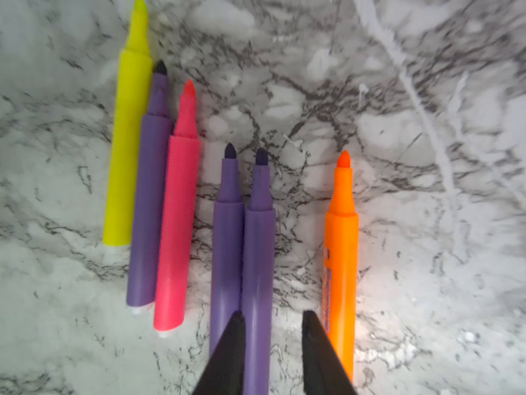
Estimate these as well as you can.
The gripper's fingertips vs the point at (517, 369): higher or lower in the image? higher
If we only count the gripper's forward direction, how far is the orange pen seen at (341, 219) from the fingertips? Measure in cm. about 3.0 centimetres
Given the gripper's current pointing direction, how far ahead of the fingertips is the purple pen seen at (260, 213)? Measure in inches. about 1.5 inches
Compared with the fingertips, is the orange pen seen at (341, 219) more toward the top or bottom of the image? top
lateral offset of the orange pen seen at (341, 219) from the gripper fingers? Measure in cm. right by 3.0 centimetres
